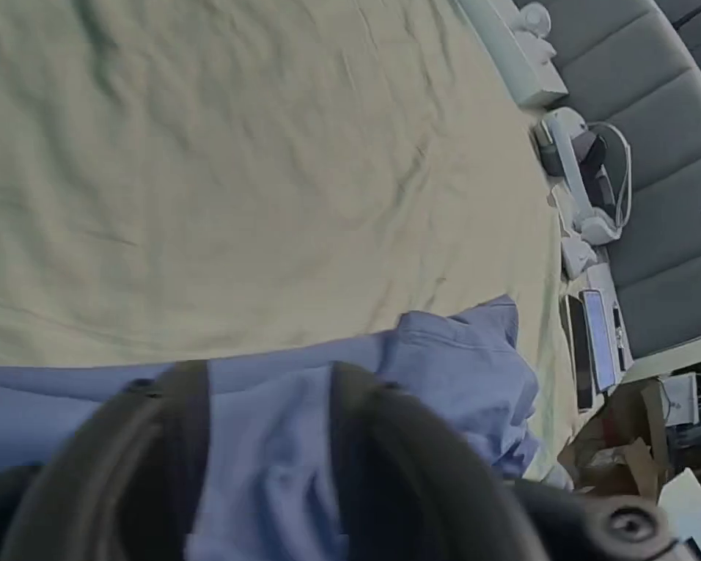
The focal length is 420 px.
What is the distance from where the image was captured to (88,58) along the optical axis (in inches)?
7.54

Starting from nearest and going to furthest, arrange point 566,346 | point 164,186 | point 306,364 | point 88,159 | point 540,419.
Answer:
point 88,159, point 164,186, point 306,364, point 540,419, point 566,346

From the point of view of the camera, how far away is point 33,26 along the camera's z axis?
6.55 inches

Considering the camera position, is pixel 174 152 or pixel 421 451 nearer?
pixel 421 451

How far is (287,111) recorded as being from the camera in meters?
0.296

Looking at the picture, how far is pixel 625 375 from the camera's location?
0.721 meters

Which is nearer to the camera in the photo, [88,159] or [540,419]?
[88,159]

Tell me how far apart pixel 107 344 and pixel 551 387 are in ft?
1.498

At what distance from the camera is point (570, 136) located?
64.8 centimetres

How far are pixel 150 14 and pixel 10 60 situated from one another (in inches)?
4.45

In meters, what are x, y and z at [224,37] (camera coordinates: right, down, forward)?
(-0.094, -0.185, 0.271)

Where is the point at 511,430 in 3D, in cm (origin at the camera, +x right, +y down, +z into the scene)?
(12.0, 11.5, 29.1)

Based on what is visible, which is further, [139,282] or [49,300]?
[139,282]

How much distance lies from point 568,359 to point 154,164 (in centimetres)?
53.2

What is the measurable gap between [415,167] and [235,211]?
210mm

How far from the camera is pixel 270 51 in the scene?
0.991ft

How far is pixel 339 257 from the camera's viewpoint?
29.3cm

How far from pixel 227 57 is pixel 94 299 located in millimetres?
205

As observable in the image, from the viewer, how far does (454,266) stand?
391 mm

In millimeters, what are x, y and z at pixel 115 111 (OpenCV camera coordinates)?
(-136, -94, 200)

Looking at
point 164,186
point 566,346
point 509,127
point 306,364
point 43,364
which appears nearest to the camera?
point 43,364

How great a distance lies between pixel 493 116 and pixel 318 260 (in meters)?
0.453

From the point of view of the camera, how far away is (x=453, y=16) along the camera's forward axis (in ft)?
2.082
